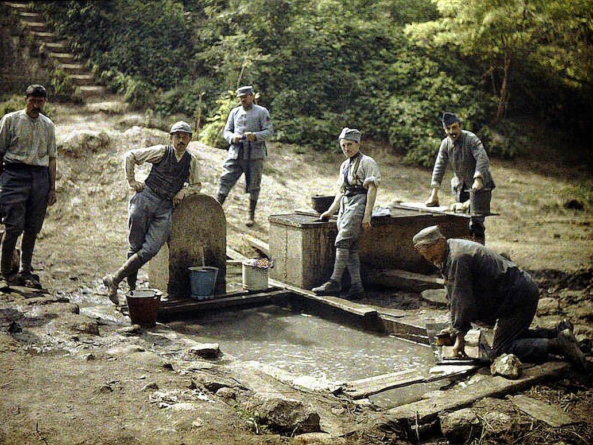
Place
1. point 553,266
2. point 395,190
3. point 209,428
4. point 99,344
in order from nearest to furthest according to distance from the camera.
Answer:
point 209,428 < point 99,344 < point 553,266 < point 395,190

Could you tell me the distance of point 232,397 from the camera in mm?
4648

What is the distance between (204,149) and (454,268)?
8689 millimetres

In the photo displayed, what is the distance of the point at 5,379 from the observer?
4.66 m

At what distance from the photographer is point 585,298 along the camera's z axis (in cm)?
736

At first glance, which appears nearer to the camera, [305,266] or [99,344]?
[99,344]

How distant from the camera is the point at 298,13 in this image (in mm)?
17109

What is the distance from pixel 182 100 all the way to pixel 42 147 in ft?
28.4

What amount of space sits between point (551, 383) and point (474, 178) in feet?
11.1

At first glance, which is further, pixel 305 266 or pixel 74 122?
pixel 74 122

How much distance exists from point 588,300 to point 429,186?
6.87 meters

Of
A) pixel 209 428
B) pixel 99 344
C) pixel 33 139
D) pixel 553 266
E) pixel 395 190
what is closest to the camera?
pixel 209 428

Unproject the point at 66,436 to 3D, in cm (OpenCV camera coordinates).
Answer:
(-125, 116, 381)

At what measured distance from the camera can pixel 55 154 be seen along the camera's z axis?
7125 mm

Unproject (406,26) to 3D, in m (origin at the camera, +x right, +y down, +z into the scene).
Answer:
(2.54, -4.51, 16.16)

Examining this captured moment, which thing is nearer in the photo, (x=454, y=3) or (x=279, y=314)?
(x=279, y=314)

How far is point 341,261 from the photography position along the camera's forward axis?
316 inches

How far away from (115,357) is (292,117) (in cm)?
1090

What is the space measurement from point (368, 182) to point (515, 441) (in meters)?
3.87

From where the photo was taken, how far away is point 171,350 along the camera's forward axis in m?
6.04

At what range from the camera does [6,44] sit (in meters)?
16.5

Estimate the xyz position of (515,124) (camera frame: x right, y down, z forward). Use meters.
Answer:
(5.26, -2.35, 16.84)

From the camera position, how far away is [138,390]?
4.58 metres
